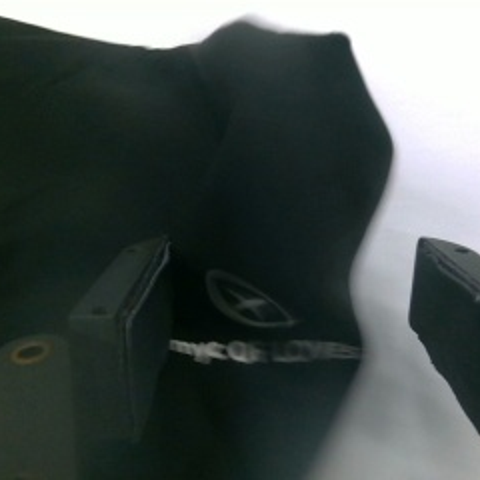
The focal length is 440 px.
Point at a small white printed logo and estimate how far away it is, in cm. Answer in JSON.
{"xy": [251, 301], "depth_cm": 12.6}
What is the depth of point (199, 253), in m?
0.13
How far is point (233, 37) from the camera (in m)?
0.17
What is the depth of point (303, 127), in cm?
14.8
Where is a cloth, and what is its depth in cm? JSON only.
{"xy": [281, 181], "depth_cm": 13.9}
